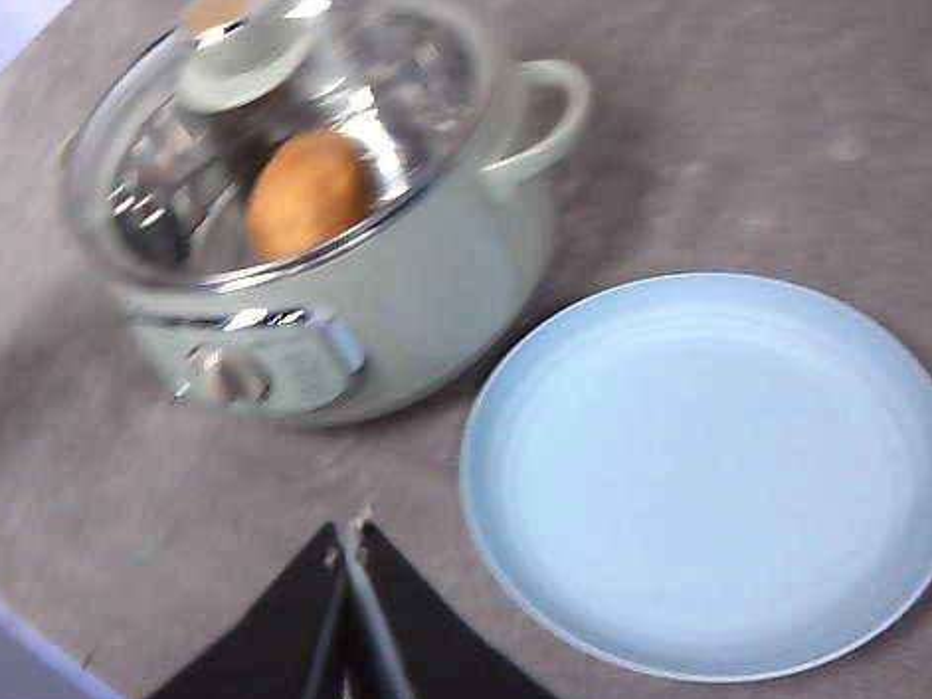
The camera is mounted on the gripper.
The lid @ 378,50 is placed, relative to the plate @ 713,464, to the left in this shot.
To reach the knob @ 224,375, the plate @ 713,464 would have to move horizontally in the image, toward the left.
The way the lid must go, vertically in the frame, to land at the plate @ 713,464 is down.
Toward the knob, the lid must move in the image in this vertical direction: down.
